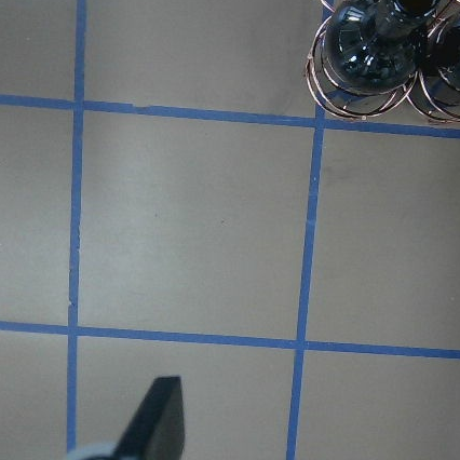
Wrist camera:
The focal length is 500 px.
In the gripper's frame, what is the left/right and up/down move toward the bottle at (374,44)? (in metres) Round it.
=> Right by 0.04 metres, up by 0.14 metres
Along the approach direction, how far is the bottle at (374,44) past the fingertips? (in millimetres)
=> 180 millimetres
